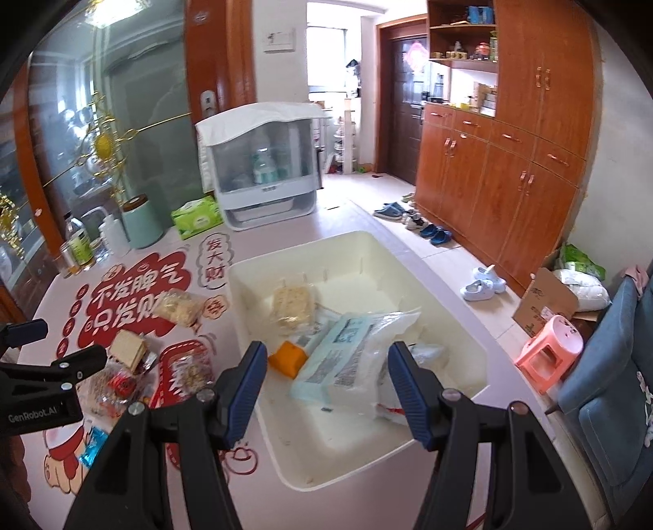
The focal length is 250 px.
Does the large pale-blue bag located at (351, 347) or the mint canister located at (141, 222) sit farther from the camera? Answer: mint canister
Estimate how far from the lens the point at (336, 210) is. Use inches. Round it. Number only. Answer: 25
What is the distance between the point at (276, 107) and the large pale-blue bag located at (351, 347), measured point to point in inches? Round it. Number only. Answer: 19
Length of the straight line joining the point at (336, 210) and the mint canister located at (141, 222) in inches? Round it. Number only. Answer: 21
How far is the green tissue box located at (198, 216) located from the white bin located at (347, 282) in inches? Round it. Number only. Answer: 16
